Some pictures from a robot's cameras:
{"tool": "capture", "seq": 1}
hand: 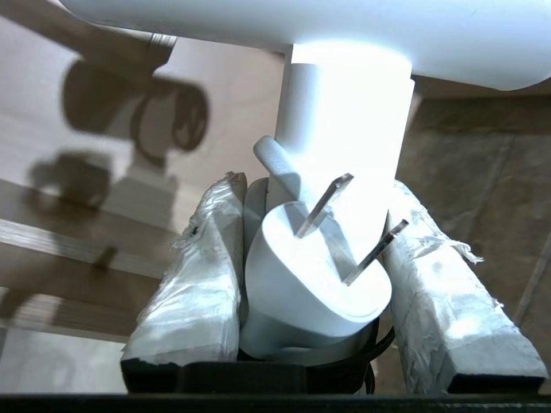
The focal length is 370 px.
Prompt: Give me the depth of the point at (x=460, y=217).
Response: Around 42.4cm.

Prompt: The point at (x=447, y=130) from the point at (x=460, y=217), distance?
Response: Around 12.2cm.

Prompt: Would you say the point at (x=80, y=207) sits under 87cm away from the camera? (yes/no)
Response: Yes.

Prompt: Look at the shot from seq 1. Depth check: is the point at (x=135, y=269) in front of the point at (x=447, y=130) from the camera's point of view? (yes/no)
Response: Yes.

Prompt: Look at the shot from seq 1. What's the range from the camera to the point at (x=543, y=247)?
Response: Around 34.3cm.

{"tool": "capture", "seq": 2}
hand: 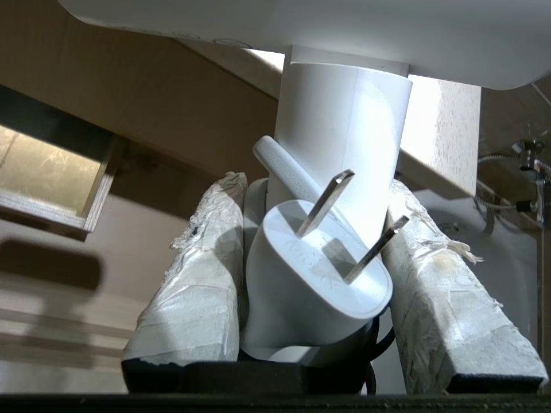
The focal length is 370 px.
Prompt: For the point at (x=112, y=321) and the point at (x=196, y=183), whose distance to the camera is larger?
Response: The point at (x=196, y=183).

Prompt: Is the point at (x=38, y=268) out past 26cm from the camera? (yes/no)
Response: Yes.

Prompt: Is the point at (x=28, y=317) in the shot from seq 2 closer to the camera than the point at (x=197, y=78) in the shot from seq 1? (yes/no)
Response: No.

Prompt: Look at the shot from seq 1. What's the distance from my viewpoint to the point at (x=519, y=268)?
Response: Around 35.5cm.

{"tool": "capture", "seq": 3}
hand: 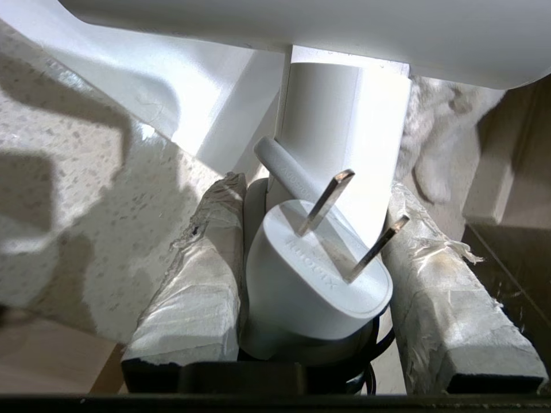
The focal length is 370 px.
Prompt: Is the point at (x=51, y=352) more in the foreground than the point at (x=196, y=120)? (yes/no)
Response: No.

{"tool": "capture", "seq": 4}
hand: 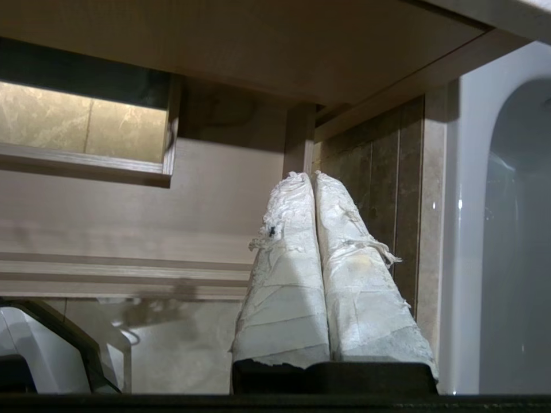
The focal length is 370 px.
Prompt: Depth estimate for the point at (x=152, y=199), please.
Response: Around 69.9cm.

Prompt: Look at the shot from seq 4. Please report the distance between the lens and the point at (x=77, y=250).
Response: Around 64.2cm.

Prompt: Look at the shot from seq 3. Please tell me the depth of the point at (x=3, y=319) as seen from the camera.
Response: Around 62.6cm.

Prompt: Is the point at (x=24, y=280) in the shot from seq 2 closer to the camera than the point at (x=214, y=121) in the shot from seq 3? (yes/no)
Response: No.

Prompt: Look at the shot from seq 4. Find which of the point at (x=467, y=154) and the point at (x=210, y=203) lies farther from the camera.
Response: The point at (x=210, y=203).

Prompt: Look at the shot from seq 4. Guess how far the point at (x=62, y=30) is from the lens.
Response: Around 45.5cm.

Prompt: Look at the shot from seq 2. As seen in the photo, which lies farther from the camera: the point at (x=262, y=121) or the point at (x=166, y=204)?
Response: The point at (x=166, y=204).

